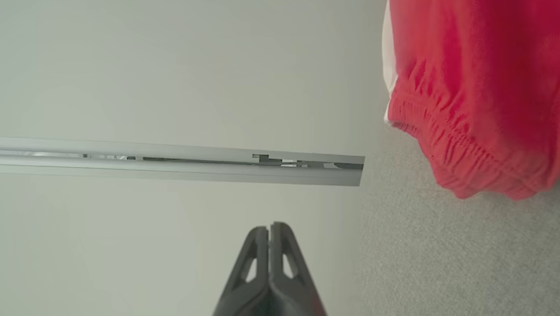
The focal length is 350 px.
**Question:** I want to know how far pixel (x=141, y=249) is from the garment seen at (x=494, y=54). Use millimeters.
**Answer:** around 832 millimeters

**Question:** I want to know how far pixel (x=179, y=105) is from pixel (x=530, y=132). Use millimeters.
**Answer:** around 658 millimeters

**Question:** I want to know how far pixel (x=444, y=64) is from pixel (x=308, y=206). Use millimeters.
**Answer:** around 618 millimeters

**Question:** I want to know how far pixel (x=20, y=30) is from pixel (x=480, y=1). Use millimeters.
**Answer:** around 798 millimeters

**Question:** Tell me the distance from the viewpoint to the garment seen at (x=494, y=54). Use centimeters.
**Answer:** around 16.1 centimeters

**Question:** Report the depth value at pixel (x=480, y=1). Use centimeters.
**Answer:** around 16.0 centimeters

